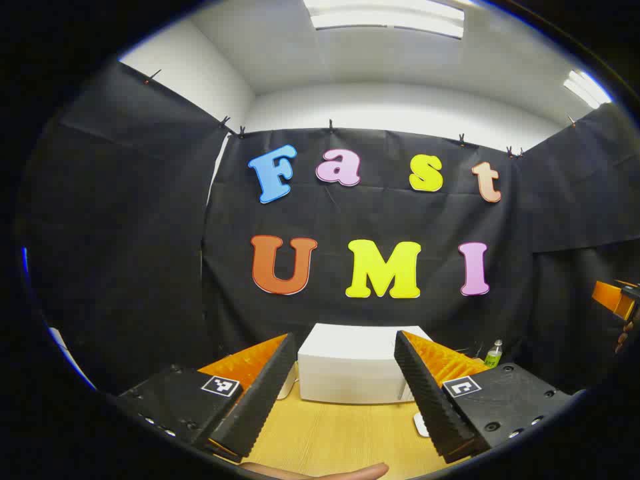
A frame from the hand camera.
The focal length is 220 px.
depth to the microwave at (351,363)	440 mm.
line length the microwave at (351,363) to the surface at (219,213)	904 mm.
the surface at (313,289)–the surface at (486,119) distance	2098 mm.
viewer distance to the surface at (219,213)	949 mm.
